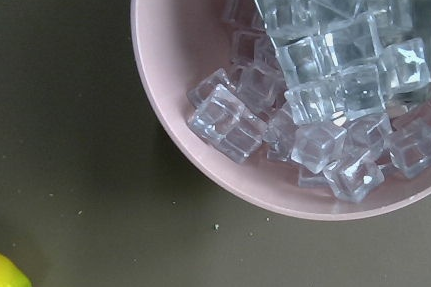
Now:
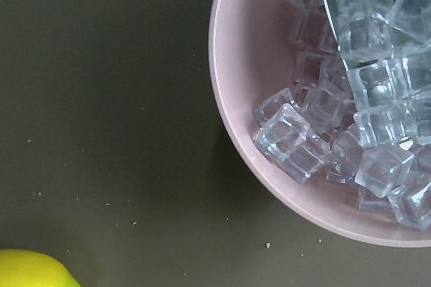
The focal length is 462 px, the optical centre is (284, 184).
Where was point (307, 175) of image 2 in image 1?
[246, 155]
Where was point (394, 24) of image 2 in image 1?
[317, 0]
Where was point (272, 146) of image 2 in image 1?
[209, 128]
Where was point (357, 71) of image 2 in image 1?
[286, 49]
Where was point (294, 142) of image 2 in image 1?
[230, 123]
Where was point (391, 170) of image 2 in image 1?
[323, 146]
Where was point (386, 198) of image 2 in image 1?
[322, 174]
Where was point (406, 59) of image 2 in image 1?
[330, 35]
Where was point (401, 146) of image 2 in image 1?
[335, 122]
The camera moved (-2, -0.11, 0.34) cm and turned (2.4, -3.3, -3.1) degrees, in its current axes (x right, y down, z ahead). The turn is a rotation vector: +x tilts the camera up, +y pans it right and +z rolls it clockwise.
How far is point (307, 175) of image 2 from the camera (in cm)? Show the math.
Same point in image 1: (246, 155)
Lens distortion: small
Without the rotation = (246, 155) rotated by (-2.4, 3.3, 3.1) degrees = (274, 173)
Parallax in x = 274 − 307 = -33 px
Pixels from centre = 274 − 284 = -10 px
Depth = (focal length × move right − pixels from centre × move ahead) ÷ parallax = (462 × (-2) − (-10) × 0.34) ÷ (-33) = (-924 − (-3.4)) ÷ (-33) = -920.6 ÷ (-33) = 27.9 cm
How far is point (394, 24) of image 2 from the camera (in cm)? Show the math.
Same point in image 1: (317, 0)
Lens distortion: small
Without the rotation = (317, 0) rotated by (-2.4, 3.3, 3.1) degrees = (352, 24)
Parallax in x = 352 − 394 = -42 px
Pixels from centre = 352 − 284 = 68 px
Depth = (focal length × move right − pixels from centre × move ahead) ÷ parallax = (462 × (-2) − 68 × 0.34) ÷ (-42) = (-924 − 23.12) ÷ (-42) = -947.12 ÷ (-42) = 22.6 cm
